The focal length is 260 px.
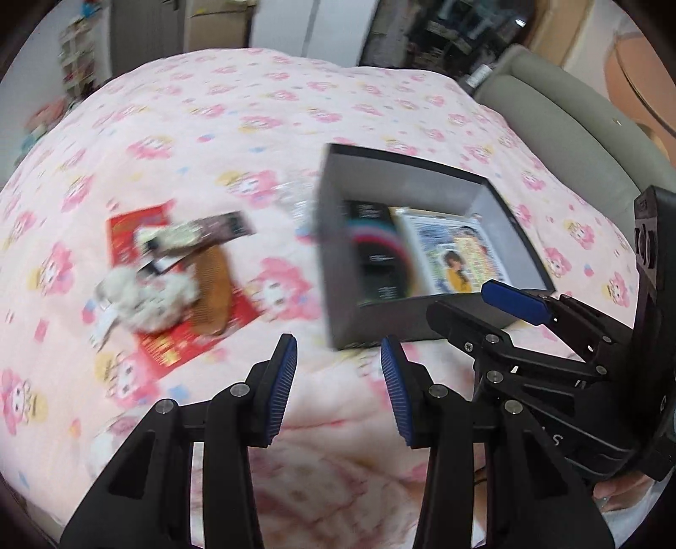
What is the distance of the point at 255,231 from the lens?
326mm

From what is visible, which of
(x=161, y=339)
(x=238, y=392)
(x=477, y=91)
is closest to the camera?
(x=238, y=392)

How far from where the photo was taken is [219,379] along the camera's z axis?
215mm

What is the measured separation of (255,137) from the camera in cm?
43.2

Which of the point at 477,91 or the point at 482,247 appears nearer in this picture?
the point at 482,247

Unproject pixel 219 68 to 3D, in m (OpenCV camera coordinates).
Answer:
(-0.412, -0.738, 0.628)

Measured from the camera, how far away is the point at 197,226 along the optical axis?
0.923ft

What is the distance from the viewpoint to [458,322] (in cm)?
12.2

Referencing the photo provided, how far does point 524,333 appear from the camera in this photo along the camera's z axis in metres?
0.316

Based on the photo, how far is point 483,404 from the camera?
6.8cm

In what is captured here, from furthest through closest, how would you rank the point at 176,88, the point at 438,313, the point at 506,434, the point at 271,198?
the point at 176,88
the point at 271,198
the point at 438,313
the point at 506,434

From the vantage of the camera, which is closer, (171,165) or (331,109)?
(171,165)

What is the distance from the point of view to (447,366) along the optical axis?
10.43 inches

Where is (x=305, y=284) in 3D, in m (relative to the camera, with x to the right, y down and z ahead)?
(-0.035, 0.010, 0.301)

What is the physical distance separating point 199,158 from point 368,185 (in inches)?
11.47

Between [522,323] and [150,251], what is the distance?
53.3 centimetres

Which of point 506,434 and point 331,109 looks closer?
point 506,434

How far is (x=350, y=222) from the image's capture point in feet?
1.060

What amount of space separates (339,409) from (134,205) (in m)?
0.380

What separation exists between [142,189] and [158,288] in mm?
206

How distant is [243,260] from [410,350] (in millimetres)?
220

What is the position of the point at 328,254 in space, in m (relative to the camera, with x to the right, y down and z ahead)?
(-0.008, -0.024, 0.284)

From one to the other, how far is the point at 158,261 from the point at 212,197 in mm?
133
